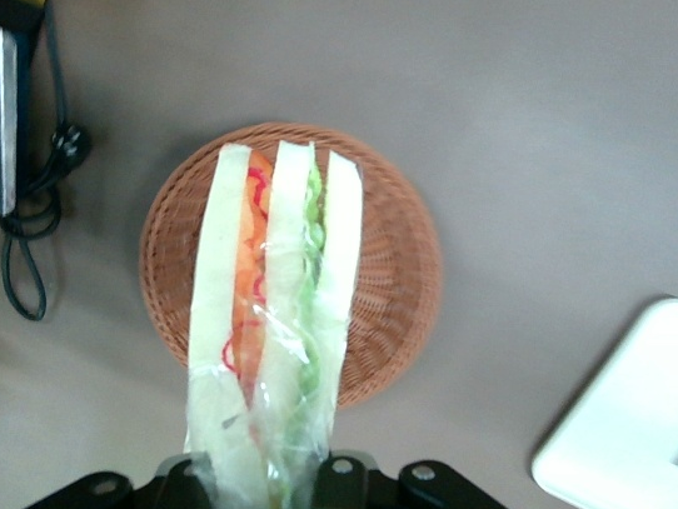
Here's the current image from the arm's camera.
Query: Give me the range from the camera to the point at 527,208. A rough figure will do. Don't use digits.
Result: four hundred ninety-five millimetres
Query: What's the distance to the point at 149,253 from the camera position? A rough figure will do. Don't use digits.
Result: four hundred seventy-two millimetres
Query: How far away from the viewer does the point at 156,133 sit? A rough figure will do. Don't use digits.
Result: four hundred ninety-six millimetres
Query: How much distance lies between the point at 156,29 and the point at 634,469, point to point? A rough figure will do. Don't use digits.
Result: seven hundred five millimetres
Query: Looking at this photo, what's the depth of the point at 674,39? A rough figure will do. Don't use digits.
Result: four hundred fifty-three millimetres
Query: Give me the range from the camera to the point at 558,115. A rough figure will do. Don't use digits.
Result: four hundred seventy-three millimetres
Query: Compared with the point at 634,469, is the point at 156,29 closer to the camera? (yes/no)
Result: yes
Query: Can you estimate how far the point at 527,208 is from the point at 149,253? A rough figure will do. Don't use digits.
Result: three hundred eighty millimetres
